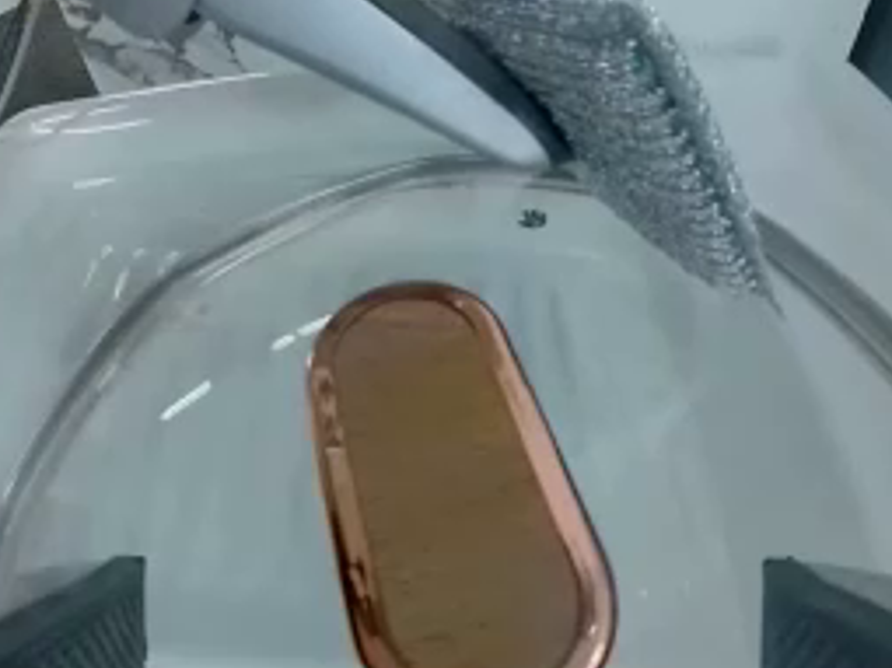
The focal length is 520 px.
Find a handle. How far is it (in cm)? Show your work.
Pixel: (456, 501)
Opposite edges: (338, 559), (561, 466)
Apparent span = sqrt((561 - 338)^2 + (559 - 466)^2) = 242 px
True span: about 3.5 cm
Distance = focal length * true span / apparent span = 520 * 3.5 / 242 = 7.5 cm
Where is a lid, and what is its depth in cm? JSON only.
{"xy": [739, 452], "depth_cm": 15.4}
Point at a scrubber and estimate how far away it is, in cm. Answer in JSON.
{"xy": [652, 138], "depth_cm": 11.1}
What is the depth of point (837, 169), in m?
0.20
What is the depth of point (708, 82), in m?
0.24
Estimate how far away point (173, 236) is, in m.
0.21
